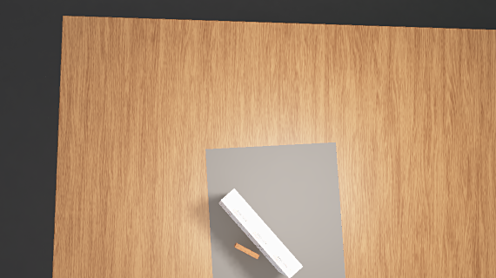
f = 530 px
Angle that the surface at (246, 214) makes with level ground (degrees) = 0°
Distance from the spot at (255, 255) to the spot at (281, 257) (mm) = 121 mm
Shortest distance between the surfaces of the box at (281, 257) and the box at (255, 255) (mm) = 8 mm
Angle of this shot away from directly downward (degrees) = 10°
